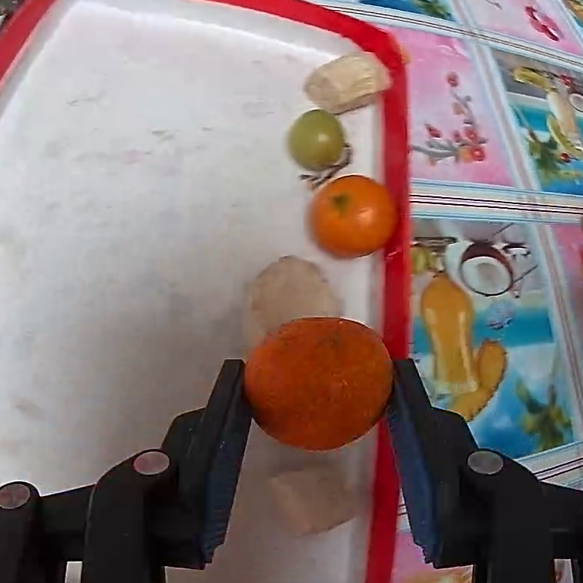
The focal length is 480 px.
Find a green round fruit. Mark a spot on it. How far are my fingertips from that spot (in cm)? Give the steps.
Where the fingertips would meet: pixel (315, 372), depth ≈ 13.1 cm
Green round fruit: pixel (315, 138), depth ≈ 21.3 cm
Forward = object depth − fingertip depth = 21.3 − 13.1 = 8.2 cm
Right of the fingertips ≈ 0.0 cm
Down from the fingertips ≈ -8.5 cm
Straight-line distance = √(forward² + right² + down²) = √(8.2² + 0.0² + (-8.5)²) = 11.8 cm
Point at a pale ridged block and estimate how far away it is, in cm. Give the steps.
Pixel: (346, 83)
Edges: (335, 59), (359, 108)
Size in pixels = √((359 − 335)² + (108 − 59)²) = 55 px
Physical size ≈ 2.9 cm
Distance from the camera = focal length × physical size / size in pixels = 480 × 2.9 / 55 = 25.3 cm
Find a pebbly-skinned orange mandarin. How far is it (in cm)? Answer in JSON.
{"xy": [317, 383], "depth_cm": 10.0}
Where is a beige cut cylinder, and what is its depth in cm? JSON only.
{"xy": [291, 293], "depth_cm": 17.0}
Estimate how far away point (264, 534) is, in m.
0.15
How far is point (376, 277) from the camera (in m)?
0.21
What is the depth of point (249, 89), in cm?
23.8
